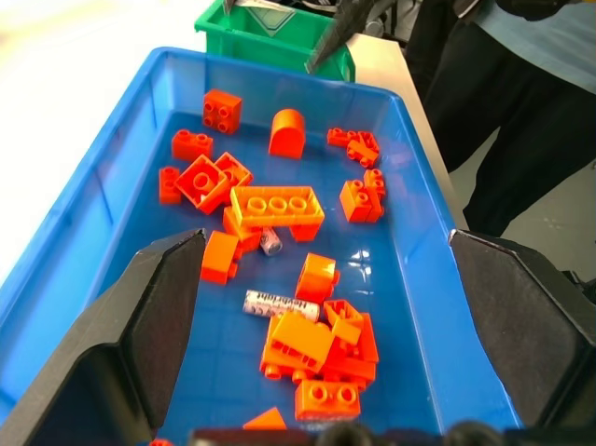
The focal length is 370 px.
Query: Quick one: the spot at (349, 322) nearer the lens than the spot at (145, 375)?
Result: No.
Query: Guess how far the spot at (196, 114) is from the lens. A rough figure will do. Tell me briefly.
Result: Close to 34cm.
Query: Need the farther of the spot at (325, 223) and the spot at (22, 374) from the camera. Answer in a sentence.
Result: That's the spot at (325, 223).
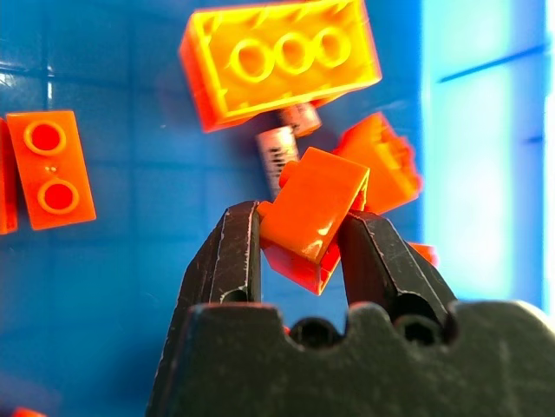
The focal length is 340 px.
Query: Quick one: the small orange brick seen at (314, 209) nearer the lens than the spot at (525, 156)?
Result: Yes.
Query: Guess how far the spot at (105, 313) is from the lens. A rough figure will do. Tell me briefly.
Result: Close to 12cm.
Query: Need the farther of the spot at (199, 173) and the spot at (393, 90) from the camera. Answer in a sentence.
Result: That's the spot at (393, 90).
